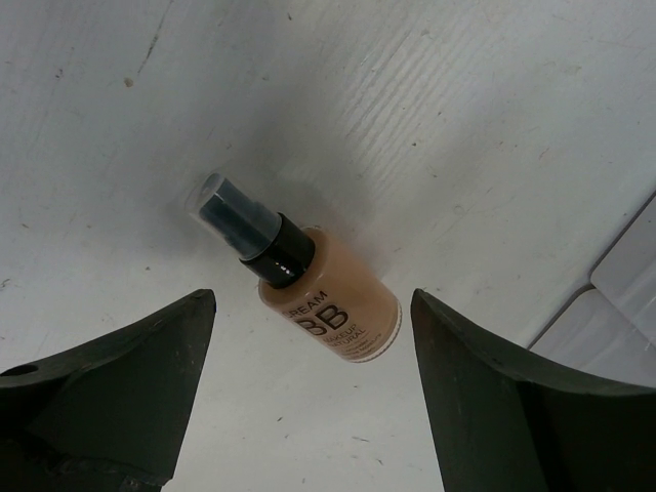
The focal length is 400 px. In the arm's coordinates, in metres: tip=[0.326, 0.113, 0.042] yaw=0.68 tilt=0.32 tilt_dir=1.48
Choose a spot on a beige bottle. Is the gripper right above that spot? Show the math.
Beige bottle: at (313, 281)
Where the gripper would land: (311, 296)
Offset right in the image ≈ -0.001 m
Offset up in the image ≈ 0.012 m
Image right, in the arm's axes = (cos(yaw), sin(yaw)) = (cos(0.68), sin(0.68)) = (0.778, 0.629)
Image up, in the arm's axes = (-sin(yaw), cos(yaw)) = (-0.629, 0.778)
Move = offset right · image right + offset up · image up = -0.001 · (0.778, 0.629) + 0.012 · (-0.629, 0.778) = (-0.008, 0.009) m
Target = tip + move = (0.326, 0.113) + (-0.008, 0.009) = (0.318, 0.122) m
Distance to move = √((-0.008)² + 0.009²) = 0.012 m
Lined up (within 0.02 m)? 0.012 < 0.02, so yes
